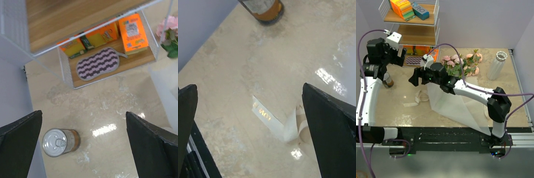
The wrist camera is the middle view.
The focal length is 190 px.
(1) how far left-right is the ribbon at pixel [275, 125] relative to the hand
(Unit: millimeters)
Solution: From here, 49 millimeters to the right.
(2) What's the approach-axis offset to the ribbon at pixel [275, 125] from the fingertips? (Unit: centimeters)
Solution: I'd say 6.4 centimeters.
